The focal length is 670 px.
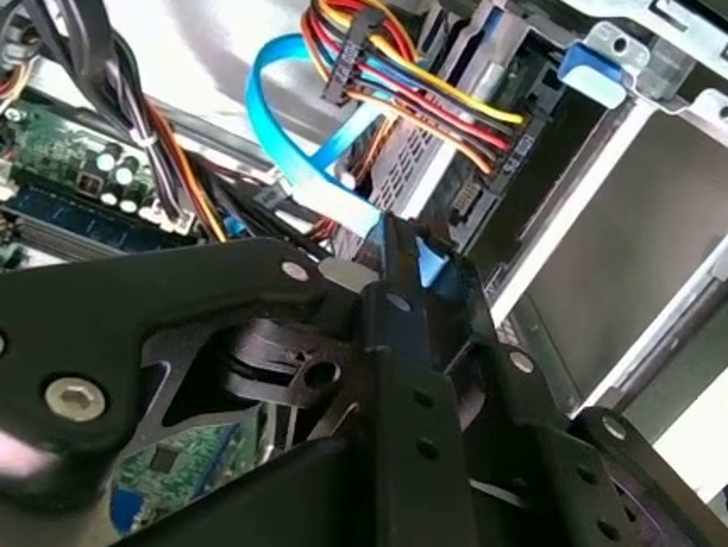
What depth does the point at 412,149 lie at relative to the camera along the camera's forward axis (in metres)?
0.22

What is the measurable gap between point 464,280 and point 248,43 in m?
0.21

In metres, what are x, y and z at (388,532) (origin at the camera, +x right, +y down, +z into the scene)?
(0.002, 0.026, 0.066)

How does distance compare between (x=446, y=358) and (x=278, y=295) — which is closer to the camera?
(x=278, y=295)

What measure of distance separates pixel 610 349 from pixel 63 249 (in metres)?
0.25

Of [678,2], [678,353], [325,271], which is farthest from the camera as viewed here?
[678,353]

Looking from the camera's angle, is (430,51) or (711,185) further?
(430,51)

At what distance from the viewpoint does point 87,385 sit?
71mm

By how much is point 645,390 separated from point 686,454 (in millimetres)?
316

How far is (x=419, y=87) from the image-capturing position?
0.17m

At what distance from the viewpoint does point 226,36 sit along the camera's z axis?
30.9 cm

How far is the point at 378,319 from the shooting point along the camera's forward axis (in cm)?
11.2

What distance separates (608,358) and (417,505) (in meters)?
0.19

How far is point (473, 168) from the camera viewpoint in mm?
189

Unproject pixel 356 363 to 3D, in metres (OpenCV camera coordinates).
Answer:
(-0.001, 0.014, 0.106)

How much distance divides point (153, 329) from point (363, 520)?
1.38 inches

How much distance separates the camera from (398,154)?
233mm

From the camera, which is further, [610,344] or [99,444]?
[610,344]

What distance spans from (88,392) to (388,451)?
3.4cm

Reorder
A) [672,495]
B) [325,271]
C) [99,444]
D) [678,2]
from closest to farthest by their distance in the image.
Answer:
[99,444]
[672,495]
[325,271]
[678,2]

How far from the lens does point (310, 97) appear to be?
0.33m

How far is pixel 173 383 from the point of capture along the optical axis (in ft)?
0.31

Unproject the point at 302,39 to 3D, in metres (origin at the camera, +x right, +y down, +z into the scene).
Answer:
(-0.016, -0.062, 0.182)
